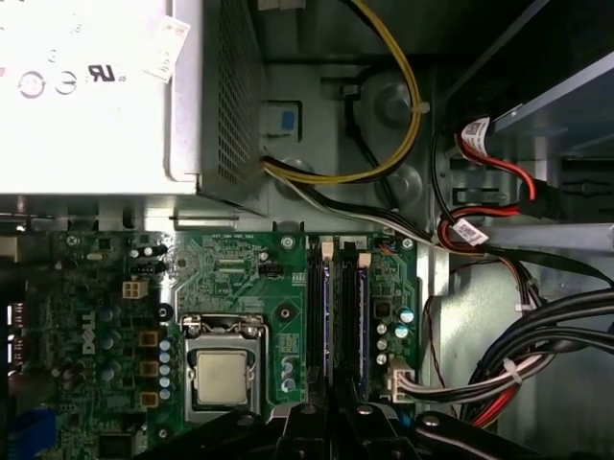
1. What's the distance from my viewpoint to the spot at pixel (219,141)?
110 mm
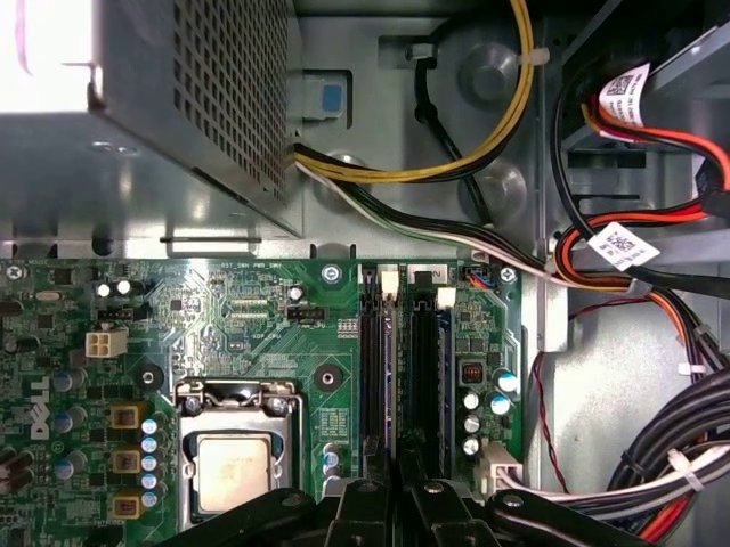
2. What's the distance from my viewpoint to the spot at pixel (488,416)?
179 mm
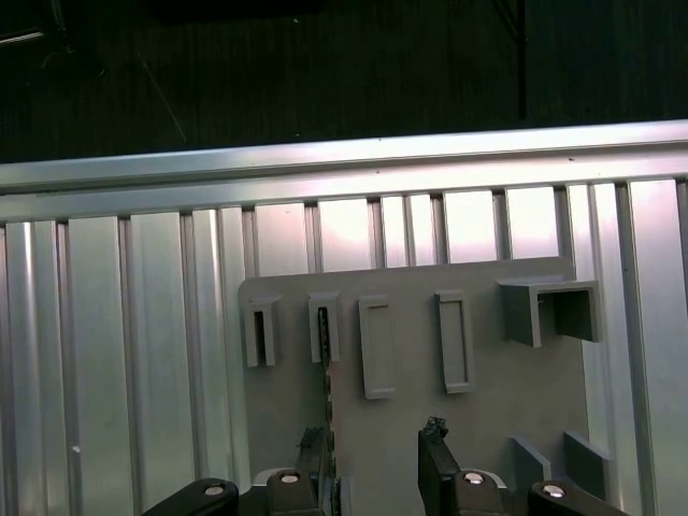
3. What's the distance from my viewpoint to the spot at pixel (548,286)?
223 mm
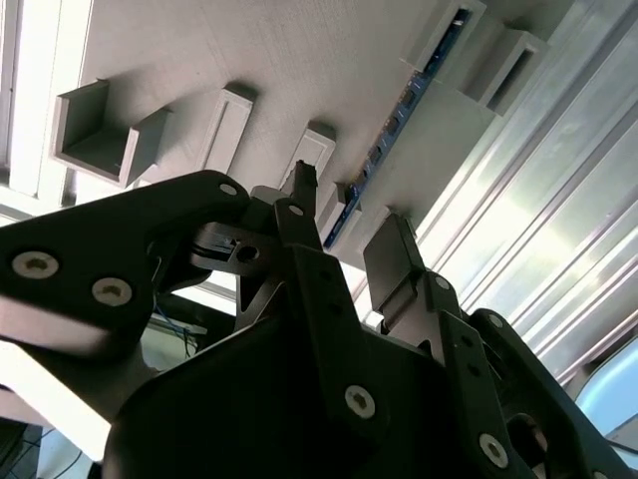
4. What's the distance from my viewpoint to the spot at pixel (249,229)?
107 mm
